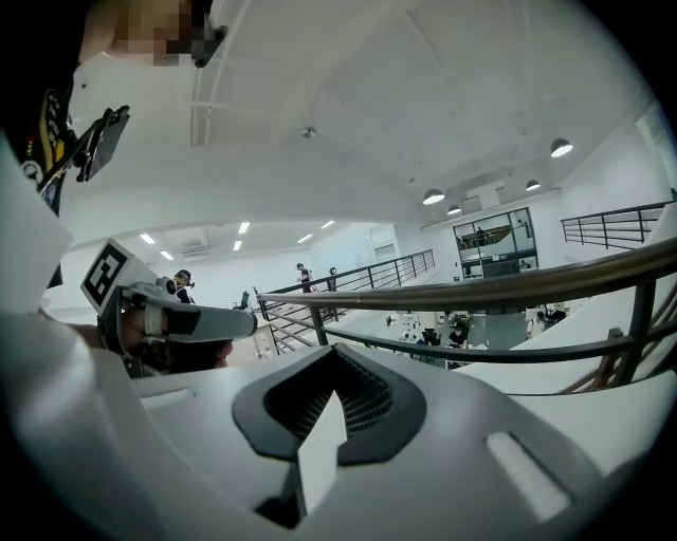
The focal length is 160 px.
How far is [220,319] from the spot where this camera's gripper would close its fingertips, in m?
0.10

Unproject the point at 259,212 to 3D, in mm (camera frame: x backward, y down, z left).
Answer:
(-2314, -888, 1236)

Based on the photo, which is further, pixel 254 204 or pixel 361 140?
pixel 361 140

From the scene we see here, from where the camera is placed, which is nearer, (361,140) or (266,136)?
(266,136)

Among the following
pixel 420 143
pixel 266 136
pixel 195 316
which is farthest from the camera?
pixel 420 143

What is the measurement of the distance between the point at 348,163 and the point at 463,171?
365.9 centimetres

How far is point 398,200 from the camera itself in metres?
4.74

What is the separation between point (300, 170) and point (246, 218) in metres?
1.38

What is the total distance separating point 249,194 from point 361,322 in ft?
10.10

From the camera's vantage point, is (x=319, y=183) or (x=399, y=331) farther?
(x=399, y=331)

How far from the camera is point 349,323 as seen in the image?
9.652ft

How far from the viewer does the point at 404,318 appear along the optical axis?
5.08 meters

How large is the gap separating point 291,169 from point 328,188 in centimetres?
84.5

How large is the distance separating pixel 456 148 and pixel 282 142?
404.3 centimetres

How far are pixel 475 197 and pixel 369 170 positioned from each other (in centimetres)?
420.3

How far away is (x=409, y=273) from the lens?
17.675ft

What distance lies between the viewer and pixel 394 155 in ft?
10.68

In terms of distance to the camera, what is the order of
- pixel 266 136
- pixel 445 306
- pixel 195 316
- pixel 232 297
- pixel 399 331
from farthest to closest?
pixel 232 297 > pixel 399 331 > pixel 266 136 > pixel 445 306 > pixel 195 316

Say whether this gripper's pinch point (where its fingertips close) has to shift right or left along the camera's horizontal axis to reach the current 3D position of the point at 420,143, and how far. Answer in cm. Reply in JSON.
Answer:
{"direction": "right", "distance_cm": 188.5}

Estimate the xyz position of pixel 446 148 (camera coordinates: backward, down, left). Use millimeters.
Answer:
(-2926, -2969, -2682)

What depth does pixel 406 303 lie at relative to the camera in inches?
19.55

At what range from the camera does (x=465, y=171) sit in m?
3.70

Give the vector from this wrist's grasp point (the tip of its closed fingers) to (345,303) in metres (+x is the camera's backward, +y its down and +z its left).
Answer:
(-0.624, 0.109, -0.042)

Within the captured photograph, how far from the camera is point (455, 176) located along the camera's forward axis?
4.01 m

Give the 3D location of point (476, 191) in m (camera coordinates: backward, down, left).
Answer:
(-4.264, -2.722, -4.882)

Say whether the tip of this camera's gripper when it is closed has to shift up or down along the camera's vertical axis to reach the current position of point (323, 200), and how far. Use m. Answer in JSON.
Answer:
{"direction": "up", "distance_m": 1.429}

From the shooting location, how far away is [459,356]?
399 millimetres
